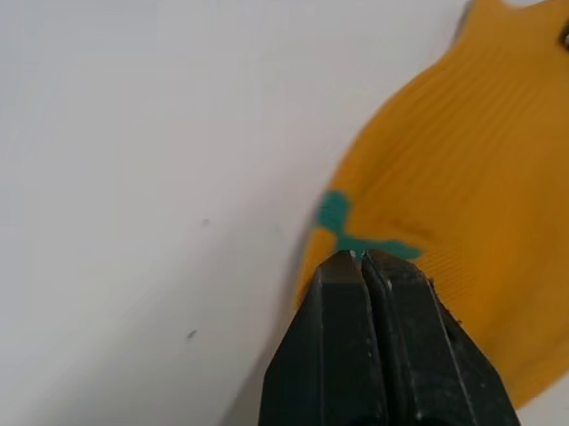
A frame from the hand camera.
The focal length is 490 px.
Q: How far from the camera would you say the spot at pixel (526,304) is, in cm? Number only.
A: 10.5
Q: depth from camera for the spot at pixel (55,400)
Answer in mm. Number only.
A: 88
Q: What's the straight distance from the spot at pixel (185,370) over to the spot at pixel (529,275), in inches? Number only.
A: 3.1
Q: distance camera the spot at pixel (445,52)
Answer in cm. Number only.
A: 17.8
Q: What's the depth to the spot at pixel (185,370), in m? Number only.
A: 0.094
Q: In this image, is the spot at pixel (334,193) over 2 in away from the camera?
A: Yep
